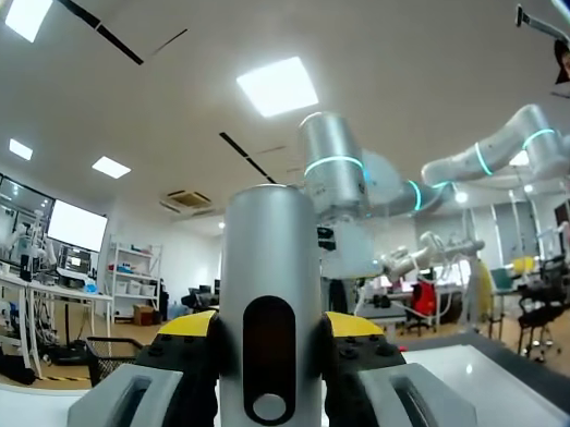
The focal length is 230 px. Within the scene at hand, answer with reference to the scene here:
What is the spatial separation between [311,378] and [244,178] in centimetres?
360.0

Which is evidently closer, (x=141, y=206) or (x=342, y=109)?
(x=342, y=109)

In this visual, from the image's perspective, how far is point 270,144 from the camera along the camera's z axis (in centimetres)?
277.8

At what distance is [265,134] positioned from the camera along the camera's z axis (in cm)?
258.4

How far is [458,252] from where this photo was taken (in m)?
1.479

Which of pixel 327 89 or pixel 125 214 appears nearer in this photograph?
pixel 327 89

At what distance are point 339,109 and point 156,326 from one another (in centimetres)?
463.3

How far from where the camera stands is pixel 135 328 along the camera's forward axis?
301.4 centimetres

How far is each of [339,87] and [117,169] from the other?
3441mm

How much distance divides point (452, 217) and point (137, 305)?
6.398 m

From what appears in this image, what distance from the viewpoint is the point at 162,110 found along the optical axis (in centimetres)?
205.0

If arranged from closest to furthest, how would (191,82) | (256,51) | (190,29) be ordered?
(190,29) < (256,51) < (191,82)

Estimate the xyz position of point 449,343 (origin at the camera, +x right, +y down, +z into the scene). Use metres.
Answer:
(0.468, 0.362, 0.446)

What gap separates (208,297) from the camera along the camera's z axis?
485.7cm

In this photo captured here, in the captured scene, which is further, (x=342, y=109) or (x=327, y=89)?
(x=342, y=109)

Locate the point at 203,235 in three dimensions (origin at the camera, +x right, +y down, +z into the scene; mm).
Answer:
(-2156, 592, 5819)

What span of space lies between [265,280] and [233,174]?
3.504 metres

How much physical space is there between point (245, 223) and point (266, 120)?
2.495 metres

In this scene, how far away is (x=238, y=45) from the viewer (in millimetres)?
1453

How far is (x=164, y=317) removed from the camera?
4.141 m

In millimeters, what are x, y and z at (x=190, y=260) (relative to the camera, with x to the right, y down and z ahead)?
(-2344, 1180, 5304)

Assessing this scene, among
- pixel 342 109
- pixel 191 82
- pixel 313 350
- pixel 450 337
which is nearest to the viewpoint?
pixel 313 350

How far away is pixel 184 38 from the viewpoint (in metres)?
1.306
